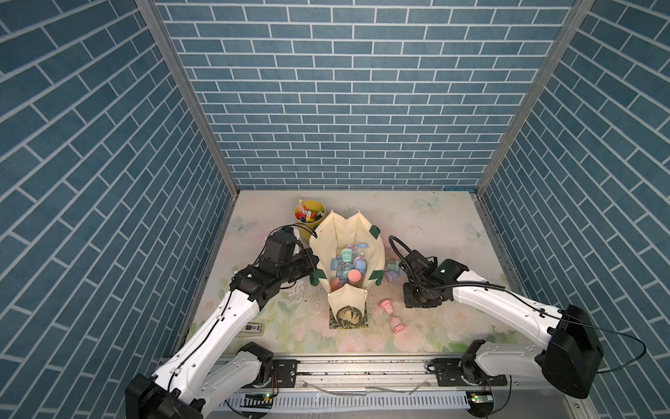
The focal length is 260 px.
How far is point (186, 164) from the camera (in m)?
0.907
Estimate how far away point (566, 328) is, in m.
0.467
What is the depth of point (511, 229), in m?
1.048
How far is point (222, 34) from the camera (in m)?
0.774
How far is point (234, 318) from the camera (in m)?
0.473
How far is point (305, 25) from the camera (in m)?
0.755
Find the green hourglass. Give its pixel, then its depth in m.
(346, 253), 0.928 m
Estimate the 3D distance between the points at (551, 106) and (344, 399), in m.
1.110
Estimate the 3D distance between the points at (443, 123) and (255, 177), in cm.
85.6
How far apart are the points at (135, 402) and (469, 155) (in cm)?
124.2
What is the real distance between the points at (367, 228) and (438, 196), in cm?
53.3
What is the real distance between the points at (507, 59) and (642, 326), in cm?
80.6
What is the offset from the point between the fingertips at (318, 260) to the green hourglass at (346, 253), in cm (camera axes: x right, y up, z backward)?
8.5, -0.2, -14.8
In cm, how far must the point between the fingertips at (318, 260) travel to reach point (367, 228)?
19.6
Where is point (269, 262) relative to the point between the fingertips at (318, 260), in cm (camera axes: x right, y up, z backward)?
-8.6, 3.2, 20.6
